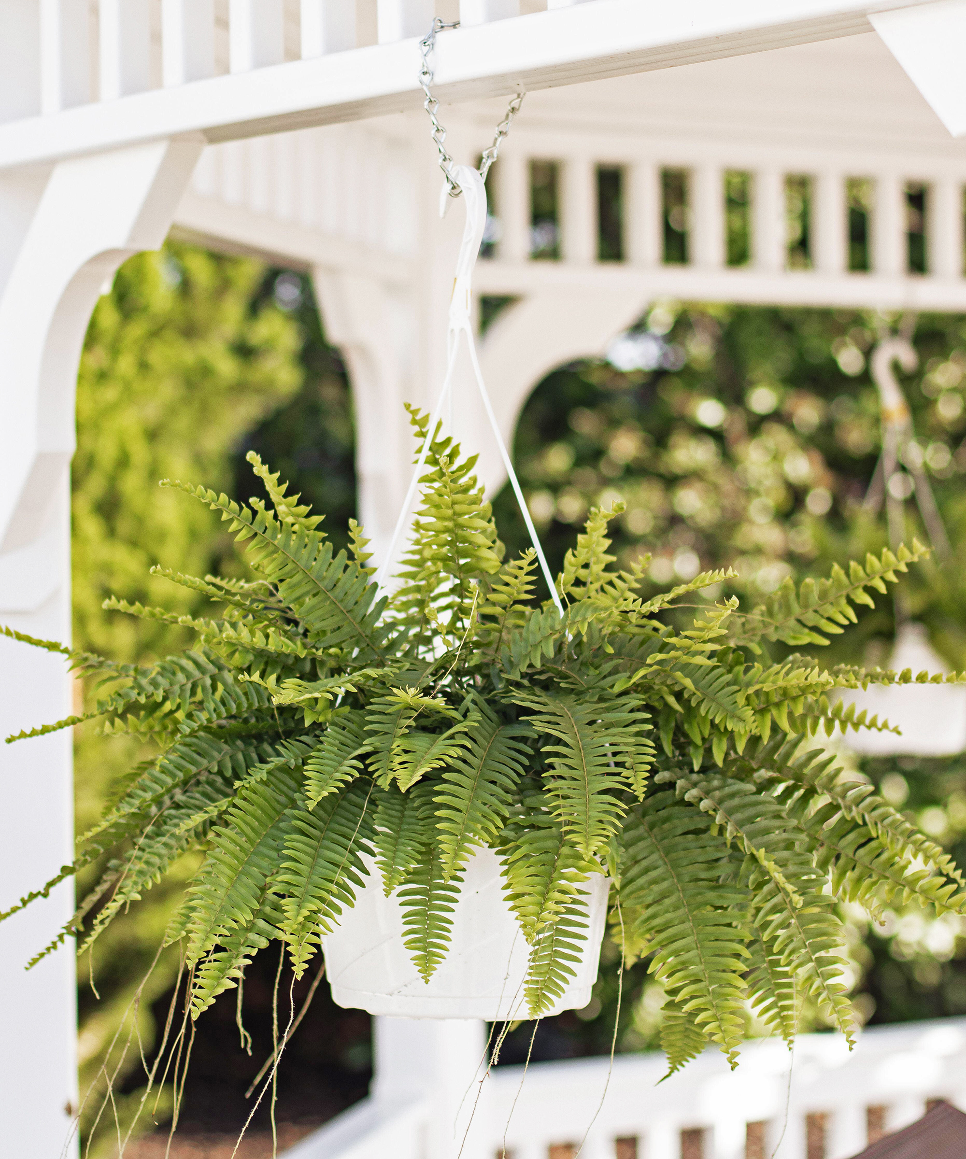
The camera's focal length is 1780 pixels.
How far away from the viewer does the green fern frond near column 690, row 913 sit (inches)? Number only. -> 56.4
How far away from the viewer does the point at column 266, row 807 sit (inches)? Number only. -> 57.7
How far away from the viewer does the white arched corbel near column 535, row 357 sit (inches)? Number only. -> 119.1
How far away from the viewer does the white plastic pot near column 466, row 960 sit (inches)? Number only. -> 59.8
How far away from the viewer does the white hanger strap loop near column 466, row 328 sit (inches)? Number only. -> 64.8
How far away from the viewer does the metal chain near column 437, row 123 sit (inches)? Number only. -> 63.9
